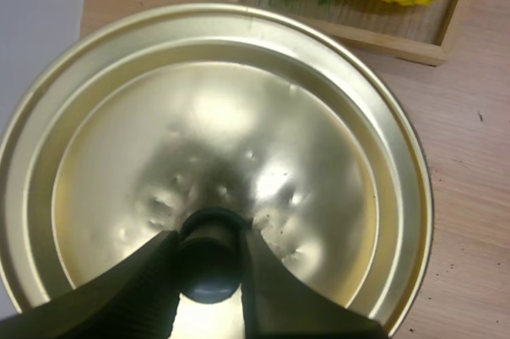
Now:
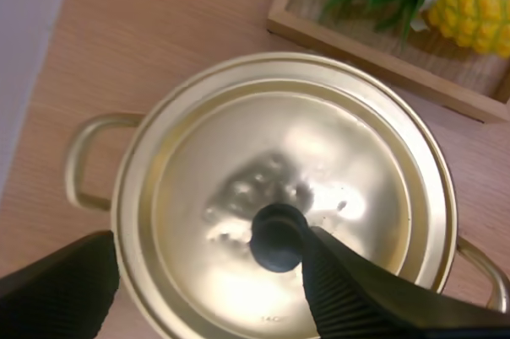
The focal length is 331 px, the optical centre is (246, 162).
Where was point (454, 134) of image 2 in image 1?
[409, 81]
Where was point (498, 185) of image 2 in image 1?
[459, 121]
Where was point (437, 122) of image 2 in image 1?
[392, 73]
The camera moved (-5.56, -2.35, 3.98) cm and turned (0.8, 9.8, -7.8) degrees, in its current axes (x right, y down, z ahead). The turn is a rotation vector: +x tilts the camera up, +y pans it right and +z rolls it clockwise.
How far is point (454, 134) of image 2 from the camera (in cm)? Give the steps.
Same point in image 1: (409, 81)
Lens distortion: small
Without the rotation = (409, 81) rotated by (-0.8, -9.8, 7.8) degrees = (352, 109)
Parallax in x = 352 - 454 = -102 px
Pixels from centre = 352 - 246 = 106 px
Depth = (focal length * move right - pixels from centre * move ahead) / parallax = (331 * (-5.56) - 106 * 3.98) / (-102) = (-1840.36 - 421.88) / (-102) = -2262.24 / (-102) = 22.2 cm
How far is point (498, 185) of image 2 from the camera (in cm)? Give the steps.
Same point in image 1: (459, 121)
Lens distortion: small
Without the rotation = (459, 121) rotated by (-0.8, -9.8, 7.8) degrees = (389, 152)
Parallax in x = 389 - 498 = -109 px
Pixels from centre = 389 - 246 = 143 px
Depth = (focal length * move right - pixels from centre * move ahead) / parallax = (331 * (-5.56) - 143 * 3.98) / (-109) = (-1840.36 - 569.14) / (-109) = -2409.5 / (-109) = 22.1 cm
